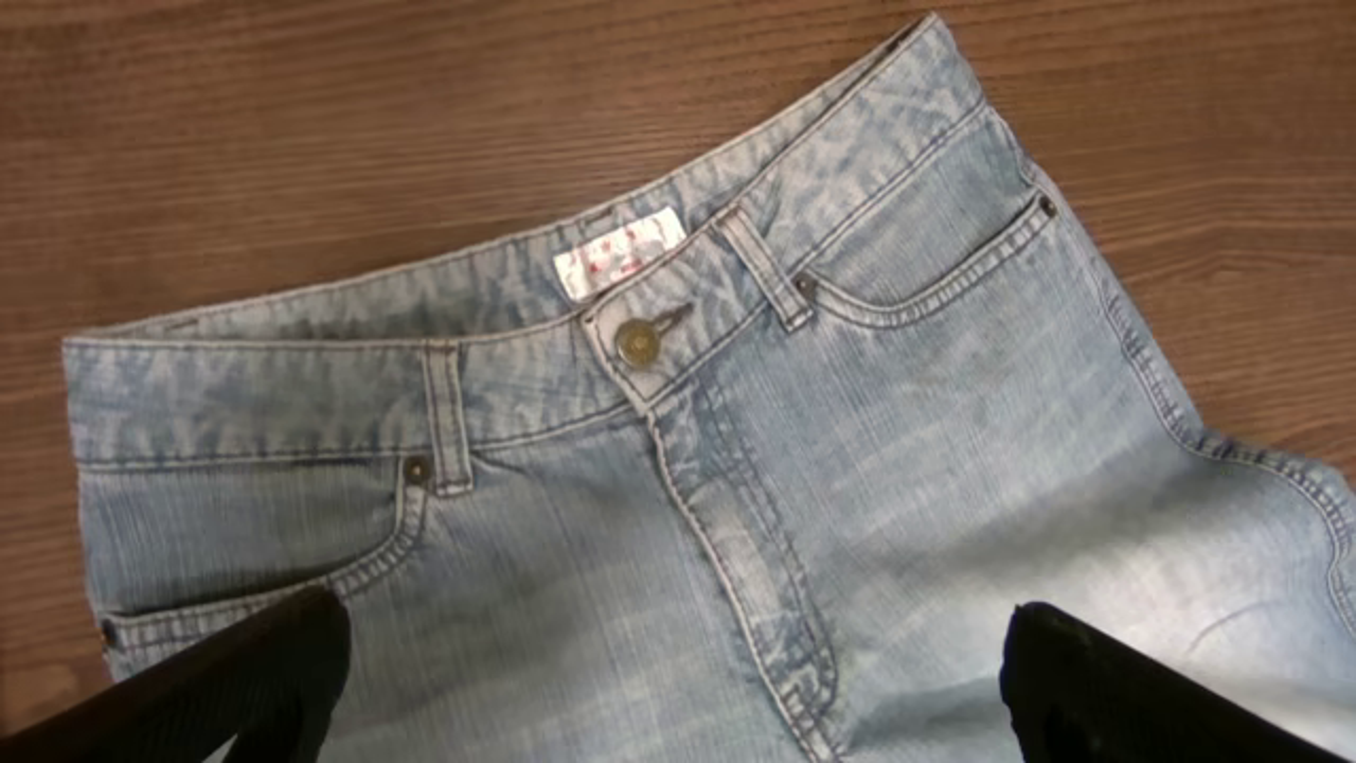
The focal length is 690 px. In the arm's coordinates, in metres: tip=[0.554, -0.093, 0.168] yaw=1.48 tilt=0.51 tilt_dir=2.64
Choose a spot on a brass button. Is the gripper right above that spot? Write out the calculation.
Brass button: pixel (638, 338)
Spot straight below the gripper: (578, 475)
Error right in the picture ≈ 0.021 m
Error up in the picture ≈ 0.053 m
Picture right, in the arm's axes = (cos(yaw), sin(yaw)) = (cos(1.48), sin(1.48)) = (0.091, 0.996)
Picture up, in the arm's axes = (-sin(yaw), cos(yaw)) = (-0.996, 0.091)
Move = error right * picture right + error up * picture up = 0.021 * (0.091, 0.996) + 0.053 * (-0.996, 0.091) = (-0.051, 0.026) m
Goal = tip + move = (0.554, -0.093) + (-0.051, 0.026) = (0.503, -0.067) m
Length of the move = sqrt((-0.051)^2 + 0.026^2) = 0.057 m
Lined up (within 0.02 m)? 0.057 >= 0.02, so no
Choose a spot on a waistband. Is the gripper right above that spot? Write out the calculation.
Waistband: pixel (439, 357)
Spot straight below the gripper: (578, 475)
Error right in the picture ≈ -0.050 m
Error up in the picture ≈ 0.044 m
Picture right, in the arm's axes = (cos(yaw), sin(yaw)) = (cos(1.48), sin(1.48)) = (0.091, 0.996)
Picture up, in the arm's axes = (-sin(yaw), cos(yaw)) = (-0.996, 0.091)
Move = error right * picture right + error up * picture up = -0.050 * (0.091, 0.996) + 0.044 * (-0.996, 0.091) = (-0.048, -0.046) m
Goal = tip + move = (0.554, -0.093) + (-0.048, -0.046) = (0.506, -0.139) m
Length of the move = sqrt((-0.048)^2 + (-0.046)^2) = 0.066 m
Lined up (within 0.02 m)? 0.066 >= 0.02, so no
